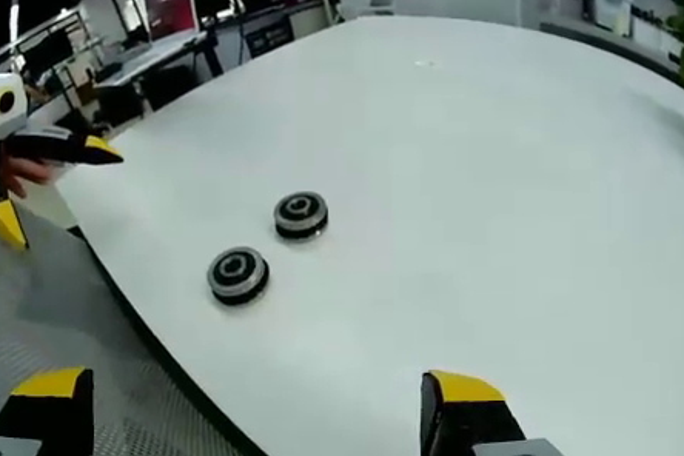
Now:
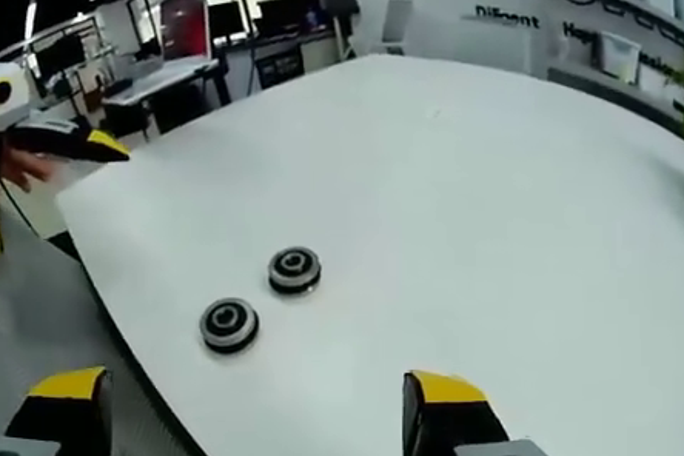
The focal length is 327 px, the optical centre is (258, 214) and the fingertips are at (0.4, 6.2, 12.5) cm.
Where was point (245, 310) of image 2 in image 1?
[253, 257]
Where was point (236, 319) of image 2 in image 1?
[244, 267]
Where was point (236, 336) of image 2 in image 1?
[245, 285]
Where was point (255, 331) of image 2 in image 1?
[265, 279]
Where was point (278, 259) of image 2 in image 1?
[283, 204]
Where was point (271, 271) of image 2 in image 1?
[277, 217]
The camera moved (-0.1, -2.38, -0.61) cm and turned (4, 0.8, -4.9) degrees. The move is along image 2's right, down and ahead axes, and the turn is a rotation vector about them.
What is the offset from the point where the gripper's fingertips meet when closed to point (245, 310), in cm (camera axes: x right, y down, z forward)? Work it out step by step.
In image 1: (253, 257)
Lens distortion: too large to triangulate
Depth by eye: about 23.3 cm
Right of the camera: about -0.9 cm
Down from the camera: about 7.1 cm
Offset = (right, down, depth) - fingertips = (-0.9, 7.1, 23.3) - (0.4, 6.2, 12.5) = (-1.3, 0.9, 10.8) cm
Between the fingers? no
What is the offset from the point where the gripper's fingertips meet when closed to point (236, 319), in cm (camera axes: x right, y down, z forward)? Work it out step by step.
In image 1: (244, 267)
Lens distortion: too large to triangulate
Depth by eye: about 22.4 cm
Right of the camera: about -1.6 cm
Down from the camera: about 7.5 cm
Offset = (right, down, depth) - fingertips = (-1.6, 7.5, 22.4) - (0.4, 6.2, 12.5) = (-2.0, 1.3, 9.9) cm
Between the fingers? no
